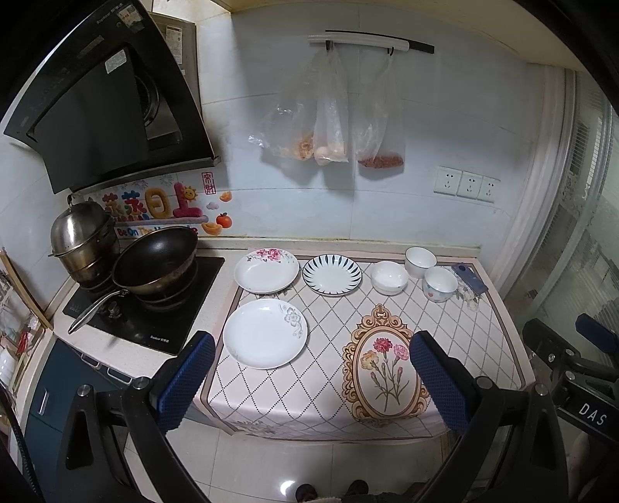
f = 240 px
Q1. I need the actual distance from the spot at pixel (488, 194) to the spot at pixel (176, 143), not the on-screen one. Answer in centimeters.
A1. About 99.9 cm.

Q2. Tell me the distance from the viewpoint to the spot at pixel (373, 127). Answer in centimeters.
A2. About 51.7 cm.

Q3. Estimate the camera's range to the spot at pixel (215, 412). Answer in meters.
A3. About 0.449 m.

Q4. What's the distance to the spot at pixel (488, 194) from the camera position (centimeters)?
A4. About 62.8 cm.

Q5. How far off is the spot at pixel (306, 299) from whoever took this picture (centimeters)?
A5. About 66.2 cm.

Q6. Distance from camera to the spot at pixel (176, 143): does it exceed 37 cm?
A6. Yes.

